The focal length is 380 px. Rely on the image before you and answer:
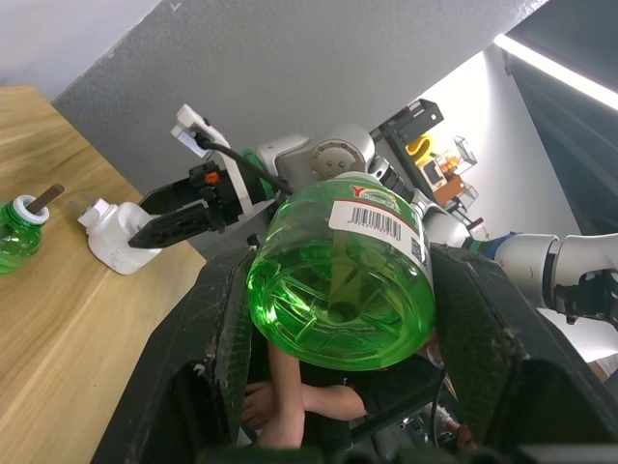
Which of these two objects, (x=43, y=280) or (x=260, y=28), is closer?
(x=43, y=280)

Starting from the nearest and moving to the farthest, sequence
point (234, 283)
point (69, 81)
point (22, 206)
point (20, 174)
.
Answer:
point (234, 283) → point (22, 206) → point (20, 174) → point (69, 81)

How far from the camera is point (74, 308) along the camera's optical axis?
0.287m

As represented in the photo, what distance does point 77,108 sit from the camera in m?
0.645

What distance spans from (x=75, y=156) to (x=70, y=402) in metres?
0.290

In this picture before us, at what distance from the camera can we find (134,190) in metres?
0.491

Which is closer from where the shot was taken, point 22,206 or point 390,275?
point 390,275

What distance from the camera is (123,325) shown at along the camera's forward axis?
0.317 meters

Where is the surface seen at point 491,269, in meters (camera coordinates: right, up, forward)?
(0.037, -0.009, 0.076)

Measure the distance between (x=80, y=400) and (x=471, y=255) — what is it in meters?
0.265

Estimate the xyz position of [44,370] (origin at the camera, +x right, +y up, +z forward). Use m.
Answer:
(-0.163, -0.091, 0.238)

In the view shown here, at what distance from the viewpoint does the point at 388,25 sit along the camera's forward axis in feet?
2.221

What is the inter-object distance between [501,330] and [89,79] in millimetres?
725

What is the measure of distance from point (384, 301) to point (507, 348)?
0.028m

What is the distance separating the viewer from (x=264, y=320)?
92mm

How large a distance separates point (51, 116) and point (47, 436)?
36.2cm

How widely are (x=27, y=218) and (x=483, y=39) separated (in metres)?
0.814

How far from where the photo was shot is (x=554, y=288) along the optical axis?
0.989ft

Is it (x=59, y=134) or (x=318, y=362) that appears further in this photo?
(x=59, y=134)

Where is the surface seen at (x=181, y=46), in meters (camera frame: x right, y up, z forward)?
(-0.201, 0.290, 0.618)

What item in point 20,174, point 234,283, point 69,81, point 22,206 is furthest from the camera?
point 69,81

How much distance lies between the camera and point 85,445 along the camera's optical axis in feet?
0.752

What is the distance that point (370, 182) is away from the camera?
10.3 centimetres
